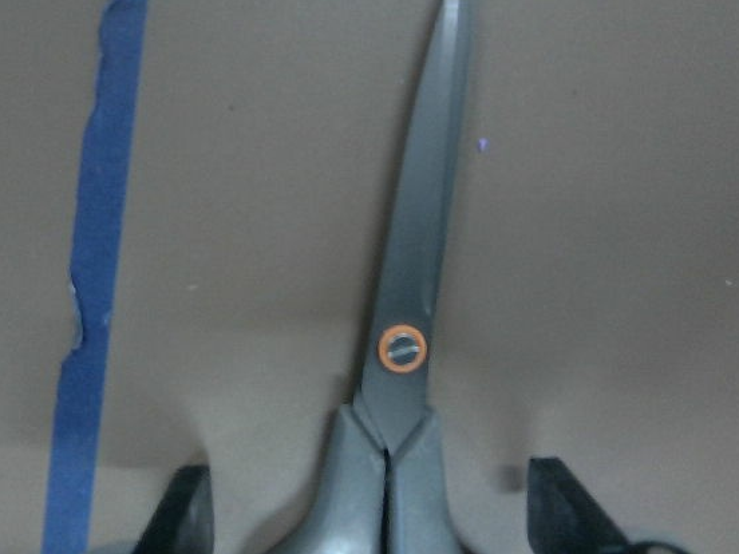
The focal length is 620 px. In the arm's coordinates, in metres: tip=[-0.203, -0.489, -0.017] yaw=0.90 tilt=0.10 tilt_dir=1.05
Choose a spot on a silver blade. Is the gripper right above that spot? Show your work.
Silver blade: at (391, 396)
Going straight down, the gripper lands at: (367, 481)
Offset right in the picture ≈ 0.003 m
Offset up in the picture ≈ 0.029 m
Picture right, in the arm's axes = (cos(yaw), sin(yaw)) = (cos(0.90), sin(0.90)) = (0.622, 0.783)
Picture up, in the arm's axes = (-sin(yaw), cos(yaw)) = (-0.783, 0.622)
Move = offset right × picture right + offset up × picture up = 0.003 × (0.622, 0.783) + 0.029 × (-0.783, 0.622) = (-0.021, 0.020) m
Target = tip + move = (-0.203, -0.489) + (-0.021, 0.020) = (-0.224, -0.469) m
Length of the move = √((-0.021)² + 0.020²) = 0.029 m
Lined up (within 0.02 m)? 0.029 ≥ 0.02, so no
